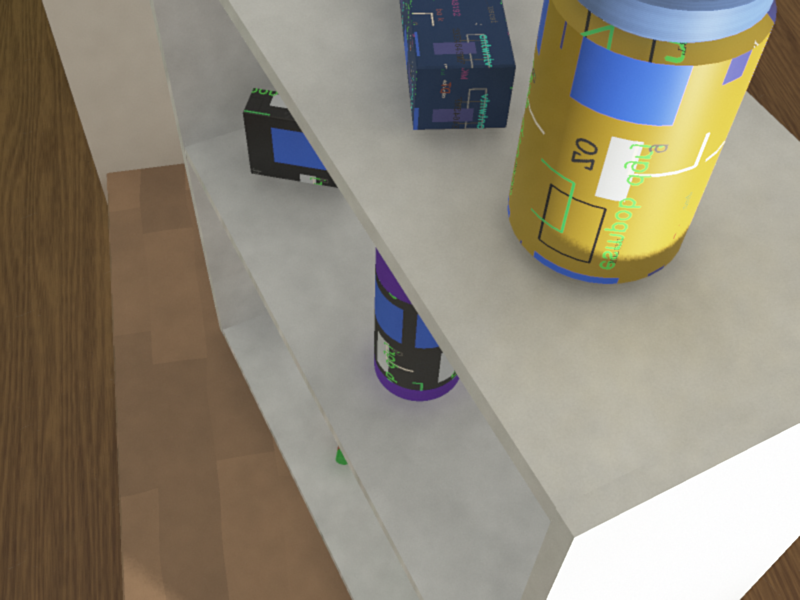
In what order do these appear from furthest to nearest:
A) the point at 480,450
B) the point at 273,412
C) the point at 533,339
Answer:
the point at 273,412 → the point at 480,450 → the point at 533,339

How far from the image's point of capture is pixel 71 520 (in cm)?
186.2

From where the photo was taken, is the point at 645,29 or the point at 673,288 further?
the point at 673,288

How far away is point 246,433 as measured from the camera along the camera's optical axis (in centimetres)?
97.5

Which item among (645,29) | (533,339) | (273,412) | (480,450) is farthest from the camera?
(273,412)

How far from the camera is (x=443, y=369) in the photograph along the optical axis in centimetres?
64.6

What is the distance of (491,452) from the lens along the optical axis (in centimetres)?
65.1

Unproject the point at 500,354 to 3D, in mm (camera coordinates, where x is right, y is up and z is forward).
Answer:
(39, -21, 370)

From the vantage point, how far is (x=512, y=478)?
0.64 meters

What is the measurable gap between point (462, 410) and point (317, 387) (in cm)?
10.4

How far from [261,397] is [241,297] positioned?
0.11 m

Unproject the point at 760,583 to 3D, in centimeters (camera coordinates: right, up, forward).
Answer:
(69.1, -54.3, 182.9)

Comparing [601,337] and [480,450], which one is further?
[480,450]

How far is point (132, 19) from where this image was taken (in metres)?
1.02

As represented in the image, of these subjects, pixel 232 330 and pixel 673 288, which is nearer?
pixel 673 288

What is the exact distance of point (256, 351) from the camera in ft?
3.35

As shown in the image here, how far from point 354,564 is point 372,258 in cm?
31.0

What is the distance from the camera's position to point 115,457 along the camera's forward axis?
1945mm

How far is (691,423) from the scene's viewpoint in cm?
35.4

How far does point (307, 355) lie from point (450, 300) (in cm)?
32.3

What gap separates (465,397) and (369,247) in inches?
6.02

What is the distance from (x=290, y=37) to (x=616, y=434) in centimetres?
25.9

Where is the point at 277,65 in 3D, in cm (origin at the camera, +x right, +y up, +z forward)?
(-6.0, 11.4, 46.6)
